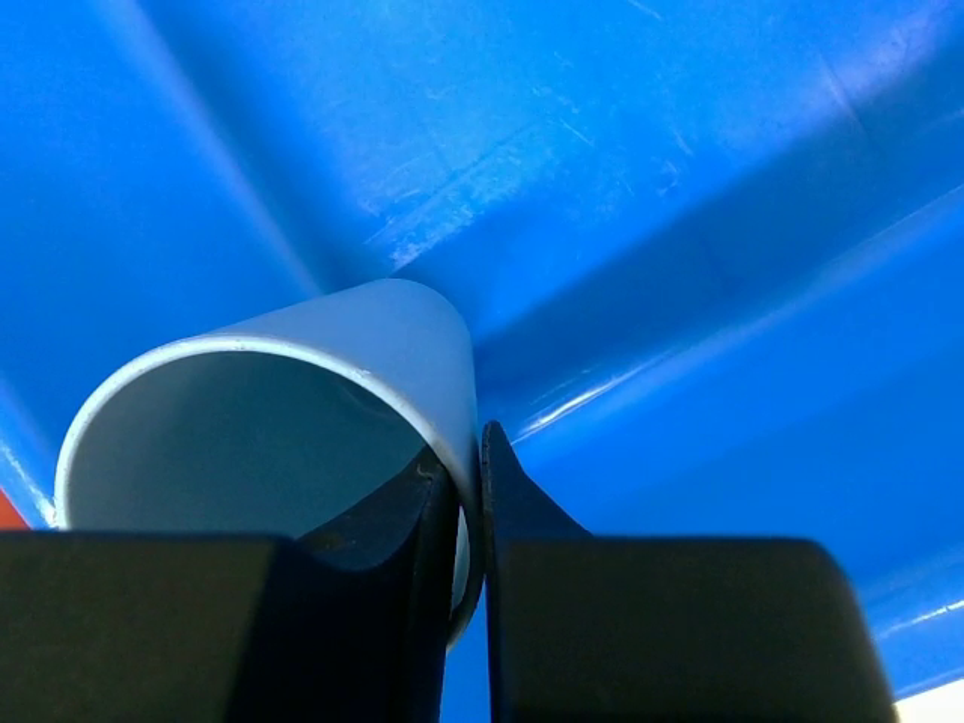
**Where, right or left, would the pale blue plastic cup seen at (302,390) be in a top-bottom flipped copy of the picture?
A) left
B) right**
A

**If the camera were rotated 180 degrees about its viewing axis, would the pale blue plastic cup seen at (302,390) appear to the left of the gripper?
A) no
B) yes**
A

